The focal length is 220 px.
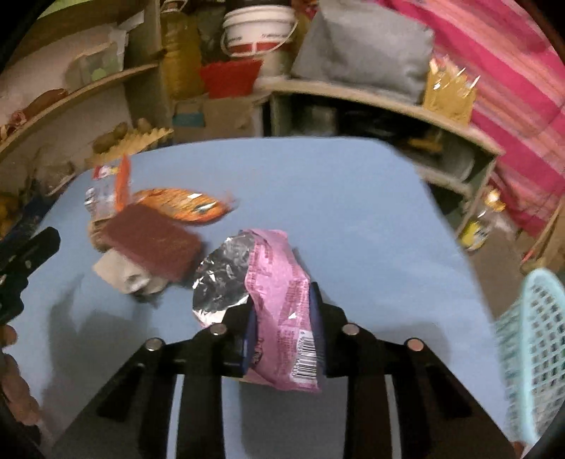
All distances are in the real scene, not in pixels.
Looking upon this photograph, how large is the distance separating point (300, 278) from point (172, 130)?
2.477ft

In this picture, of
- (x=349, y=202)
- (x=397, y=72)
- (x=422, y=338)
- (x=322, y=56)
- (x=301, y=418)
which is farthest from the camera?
(x=322, y=56)

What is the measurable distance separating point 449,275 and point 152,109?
90.9 centimetres

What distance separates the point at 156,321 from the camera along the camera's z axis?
14.1 cm

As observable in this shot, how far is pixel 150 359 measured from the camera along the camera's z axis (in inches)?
2.09

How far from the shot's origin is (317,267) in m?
0.18

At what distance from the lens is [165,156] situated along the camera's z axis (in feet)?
1.07

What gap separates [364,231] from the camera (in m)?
0.21

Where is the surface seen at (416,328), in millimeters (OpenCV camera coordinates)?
(102, 75, 132)

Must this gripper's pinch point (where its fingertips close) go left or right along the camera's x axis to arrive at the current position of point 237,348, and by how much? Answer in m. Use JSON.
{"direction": "left", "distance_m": 0.017}

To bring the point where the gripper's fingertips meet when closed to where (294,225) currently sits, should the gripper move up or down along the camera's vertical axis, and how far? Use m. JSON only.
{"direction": "up", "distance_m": 0.043}

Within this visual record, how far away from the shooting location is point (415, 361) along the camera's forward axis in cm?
5.2

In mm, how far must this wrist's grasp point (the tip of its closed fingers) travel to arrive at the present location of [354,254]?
86

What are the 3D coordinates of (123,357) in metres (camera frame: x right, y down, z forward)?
(-0.127, 0.099, 0.115)

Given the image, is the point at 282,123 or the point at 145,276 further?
the point at 282,123

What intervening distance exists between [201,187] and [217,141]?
0.453 feet

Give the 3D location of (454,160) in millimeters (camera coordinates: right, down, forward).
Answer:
(577, -241, 534)

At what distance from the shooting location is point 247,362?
67 mm

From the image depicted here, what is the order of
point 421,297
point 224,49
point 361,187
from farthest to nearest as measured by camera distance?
point 224,49
point 361,187
point 421,297

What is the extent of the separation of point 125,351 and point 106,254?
10.4 cm

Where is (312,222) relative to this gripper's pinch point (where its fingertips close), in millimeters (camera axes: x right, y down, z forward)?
(28, -46, 86)

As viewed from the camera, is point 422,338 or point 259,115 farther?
point 259,115

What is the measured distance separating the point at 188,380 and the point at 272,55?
0.92 metres

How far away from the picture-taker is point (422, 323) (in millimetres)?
135

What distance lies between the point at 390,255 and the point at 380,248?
0.01 meters

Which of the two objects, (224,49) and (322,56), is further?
(224,49)

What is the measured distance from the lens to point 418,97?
470mm
